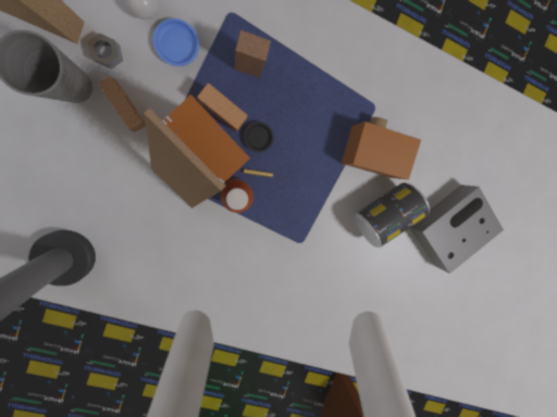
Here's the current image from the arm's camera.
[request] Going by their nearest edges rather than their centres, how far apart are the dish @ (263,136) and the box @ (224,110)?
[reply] 0.9 centimeters
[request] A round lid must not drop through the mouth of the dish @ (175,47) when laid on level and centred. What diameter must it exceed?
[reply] 6.1 centimeters
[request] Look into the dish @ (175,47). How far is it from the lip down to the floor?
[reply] 0.9 centimeters
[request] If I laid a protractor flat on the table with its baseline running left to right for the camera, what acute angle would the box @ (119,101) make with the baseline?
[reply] 59°
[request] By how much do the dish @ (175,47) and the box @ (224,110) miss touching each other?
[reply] 4.6 centimeters
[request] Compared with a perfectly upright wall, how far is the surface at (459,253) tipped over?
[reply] 89°
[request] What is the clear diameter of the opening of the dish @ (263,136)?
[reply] 4.4 centimeters
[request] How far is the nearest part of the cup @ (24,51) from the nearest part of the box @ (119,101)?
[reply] 1.5 centimeters
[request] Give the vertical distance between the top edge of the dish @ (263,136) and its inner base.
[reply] 0.7 centimeters
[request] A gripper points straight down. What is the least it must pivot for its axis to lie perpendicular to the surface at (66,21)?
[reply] 90°
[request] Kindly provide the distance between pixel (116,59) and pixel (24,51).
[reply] 10.8 centimeters
